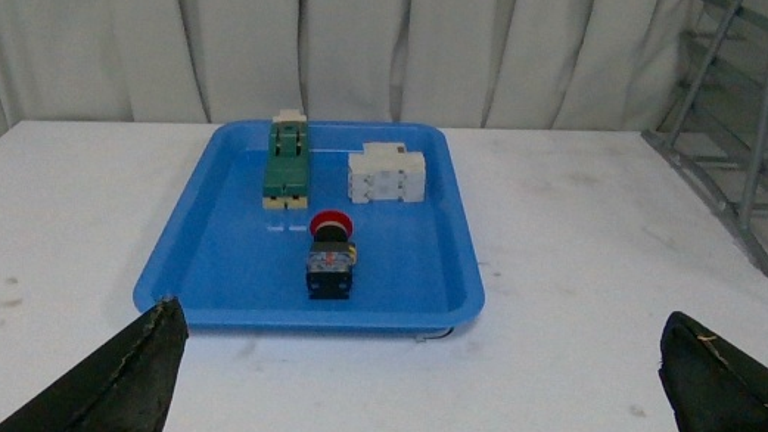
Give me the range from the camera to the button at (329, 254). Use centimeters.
47.9 centimeters
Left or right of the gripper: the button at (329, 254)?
left
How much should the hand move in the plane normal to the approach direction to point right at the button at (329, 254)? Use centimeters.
left by 3.4 centimeters and down by 22.1 centimeters
